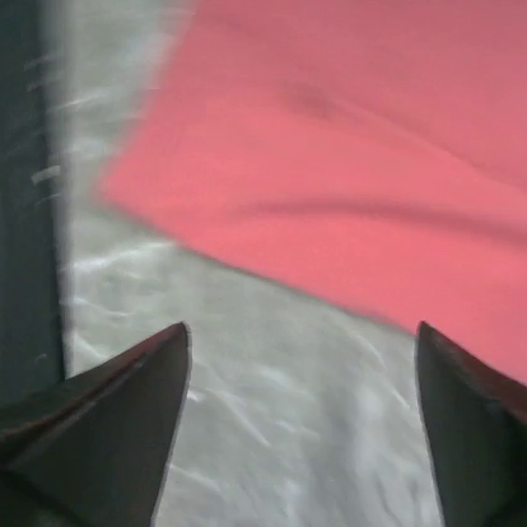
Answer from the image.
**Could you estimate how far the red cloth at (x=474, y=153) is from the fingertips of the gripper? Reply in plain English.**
I estimate 17 centimetres.

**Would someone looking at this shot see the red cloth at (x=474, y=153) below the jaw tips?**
No.

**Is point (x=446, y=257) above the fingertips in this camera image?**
Yes.

